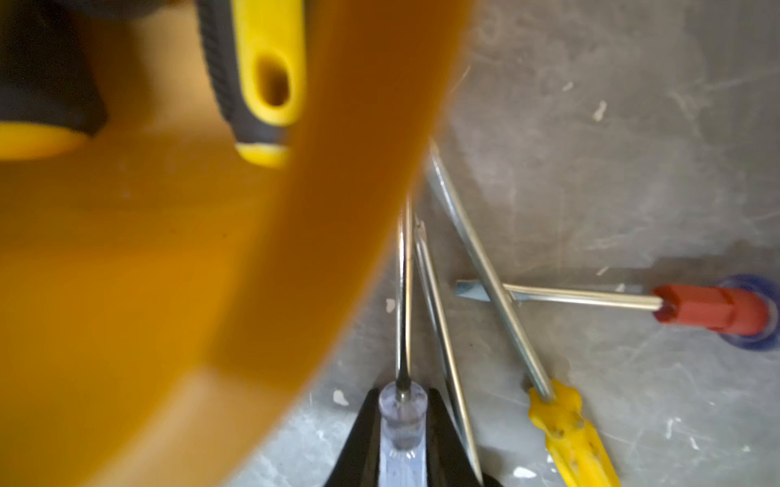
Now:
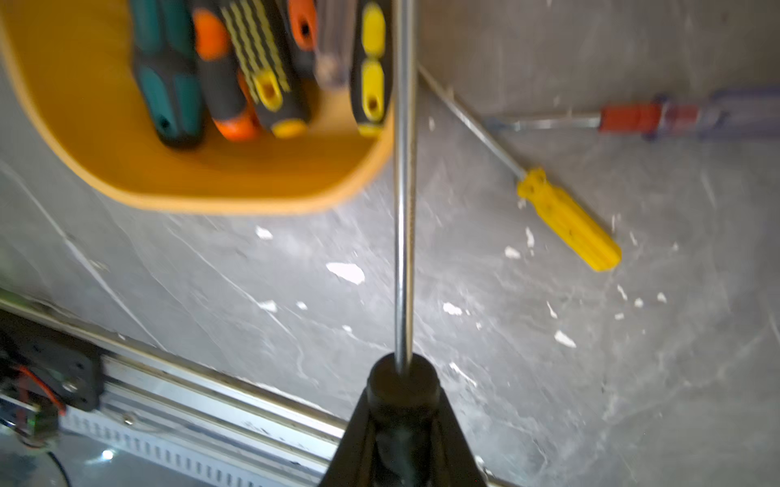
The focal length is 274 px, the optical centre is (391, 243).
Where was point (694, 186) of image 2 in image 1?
[777, 375]
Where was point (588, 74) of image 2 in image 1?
[654, 232]
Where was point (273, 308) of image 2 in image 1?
out of view
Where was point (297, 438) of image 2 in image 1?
out of view
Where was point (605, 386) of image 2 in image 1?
out of view
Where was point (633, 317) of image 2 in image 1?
out of view
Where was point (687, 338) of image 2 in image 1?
out of view
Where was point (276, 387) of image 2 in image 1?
out of view
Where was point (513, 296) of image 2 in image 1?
out of view
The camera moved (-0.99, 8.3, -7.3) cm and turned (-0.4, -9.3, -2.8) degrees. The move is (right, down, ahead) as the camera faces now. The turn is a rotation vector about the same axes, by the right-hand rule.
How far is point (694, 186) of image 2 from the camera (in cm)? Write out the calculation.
Match in image 1: (777, 375)
Lens distortion: small, but non-square pixels can throw off triangulation
Estimated depth ≈ 15.2 cm
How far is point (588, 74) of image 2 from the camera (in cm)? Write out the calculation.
Match in image 1: (654, 232)
Lens distortion: small, but non-square pixels can throw off triangulation
Estimated depth ≈ 14.2 cm
